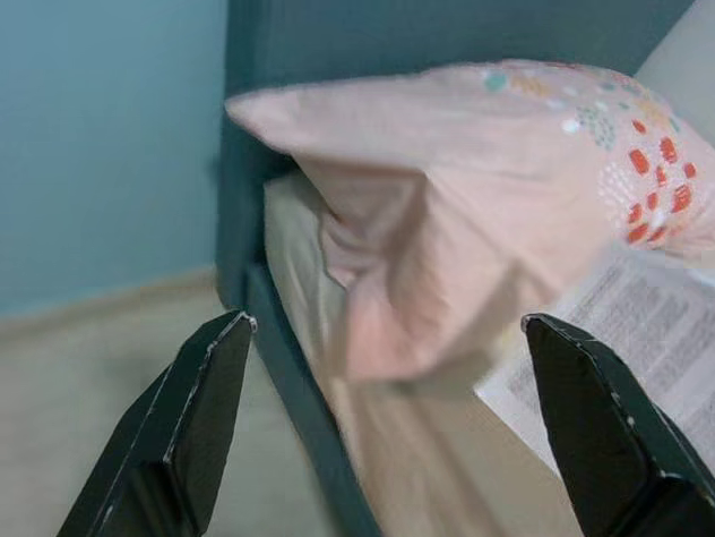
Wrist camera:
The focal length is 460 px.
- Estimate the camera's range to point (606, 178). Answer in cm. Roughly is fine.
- roughly 50 cm
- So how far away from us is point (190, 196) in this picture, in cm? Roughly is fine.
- roughly 80 cm
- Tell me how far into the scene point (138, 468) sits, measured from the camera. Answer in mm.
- roughly 64 mm
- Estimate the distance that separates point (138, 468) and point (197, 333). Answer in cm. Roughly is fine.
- roughly 3 cm
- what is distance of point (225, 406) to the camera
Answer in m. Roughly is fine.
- roughly 0.09 m
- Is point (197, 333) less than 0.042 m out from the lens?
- no
